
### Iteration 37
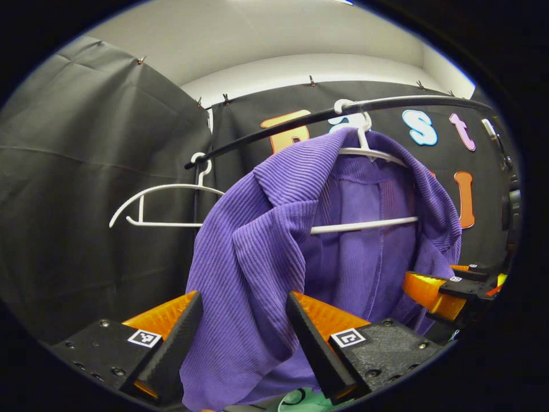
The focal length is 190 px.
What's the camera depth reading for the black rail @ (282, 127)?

266 mm.

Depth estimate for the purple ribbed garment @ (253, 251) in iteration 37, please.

130 mm.

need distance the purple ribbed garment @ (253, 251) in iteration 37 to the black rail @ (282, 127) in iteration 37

227 mm.


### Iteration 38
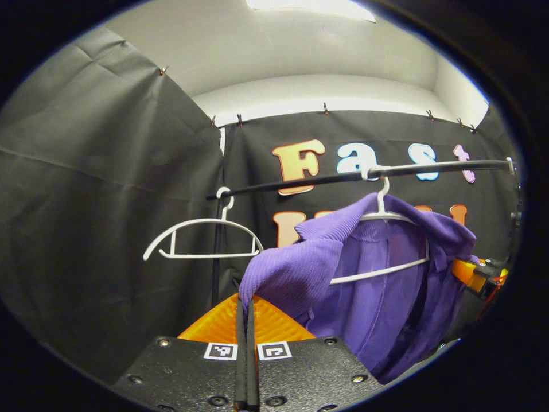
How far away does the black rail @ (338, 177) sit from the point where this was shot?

300 mm.

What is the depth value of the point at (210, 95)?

1774 mm.


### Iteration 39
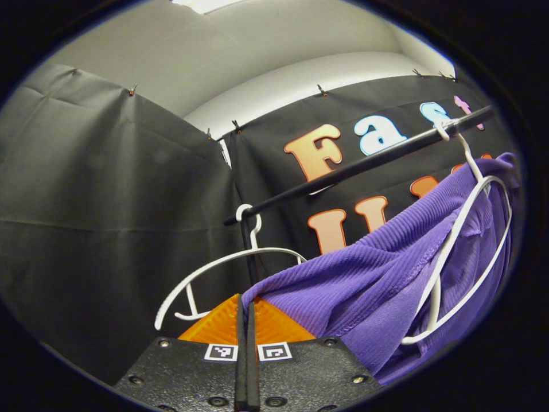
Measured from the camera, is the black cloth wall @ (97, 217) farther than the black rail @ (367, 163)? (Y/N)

Y.

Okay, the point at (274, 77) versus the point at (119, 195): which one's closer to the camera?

The point at (119, 195).

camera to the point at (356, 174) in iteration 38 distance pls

283 mm.


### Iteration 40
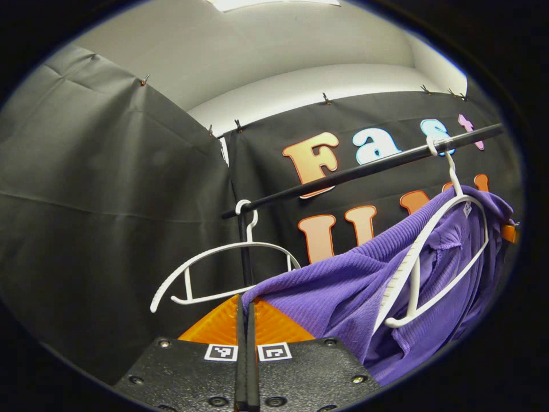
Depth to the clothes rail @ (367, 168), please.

212 mm.

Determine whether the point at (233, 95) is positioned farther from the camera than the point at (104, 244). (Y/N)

Y.

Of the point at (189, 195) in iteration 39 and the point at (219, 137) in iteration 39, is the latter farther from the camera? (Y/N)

Y.

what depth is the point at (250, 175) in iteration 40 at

881 mm.

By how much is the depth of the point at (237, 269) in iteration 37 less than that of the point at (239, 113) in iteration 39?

1458 mm.

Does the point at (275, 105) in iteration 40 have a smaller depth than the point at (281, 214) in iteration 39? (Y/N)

N.

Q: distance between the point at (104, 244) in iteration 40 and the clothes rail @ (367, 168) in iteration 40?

475 mm.

